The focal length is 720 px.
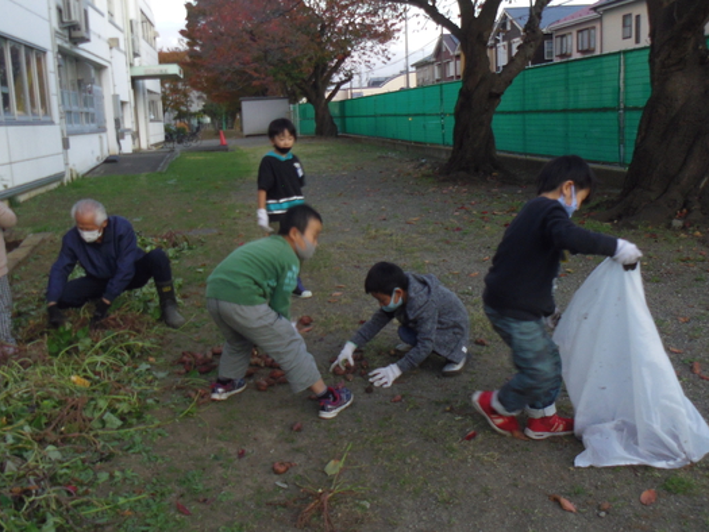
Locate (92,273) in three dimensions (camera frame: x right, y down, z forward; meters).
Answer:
(-1.93, 0.05, 5.21)

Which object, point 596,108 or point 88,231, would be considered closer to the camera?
point 88,231

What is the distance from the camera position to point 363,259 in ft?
24.9

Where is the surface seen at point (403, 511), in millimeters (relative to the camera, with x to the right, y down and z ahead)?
(205, 1043, 3087)

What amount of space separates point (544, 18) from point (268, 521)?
5254 cm

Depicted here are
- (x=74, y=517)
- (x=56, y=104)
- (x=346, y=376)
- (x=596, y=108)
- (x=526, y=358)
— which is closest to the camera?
(x=74, y=517)

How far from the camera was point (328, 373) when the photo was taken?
4632 millimetres

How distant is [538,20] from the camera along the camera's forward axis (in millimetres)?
12463

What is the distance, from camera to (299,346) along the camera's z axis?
12.8ft

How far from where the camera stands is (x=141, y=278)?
5573mm

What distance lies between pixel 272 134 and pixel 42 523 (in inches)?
145

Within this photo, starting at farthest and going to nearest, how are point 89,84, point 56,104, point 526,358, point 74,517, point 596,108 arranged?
point 89,84
point 56,104
point 596,108
point 526,358
point 74,517

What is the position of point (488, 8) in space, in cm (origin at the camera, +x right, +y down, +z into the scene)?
(241, -466, 1325)

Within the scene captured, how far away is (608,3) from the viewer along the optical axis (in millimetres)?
39910

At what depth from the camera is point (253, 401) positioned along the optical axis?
4240 mm

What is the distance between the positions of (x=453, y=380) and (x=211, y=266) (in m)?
3.70

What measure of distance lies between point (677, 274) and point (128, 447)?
5025 mm

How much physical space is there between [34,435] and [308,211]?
1.78m

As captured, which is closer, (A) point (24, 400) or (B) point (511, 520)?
(B) point (511, 520)

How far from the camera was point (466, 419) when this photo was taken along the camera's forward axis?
3928mm

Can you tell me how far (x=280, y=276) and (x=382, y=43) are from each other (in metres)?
33.5

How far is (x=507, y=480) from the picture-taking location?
3.32 metres

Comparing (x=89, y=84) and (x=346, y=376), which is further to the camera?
(x=89, y=84)
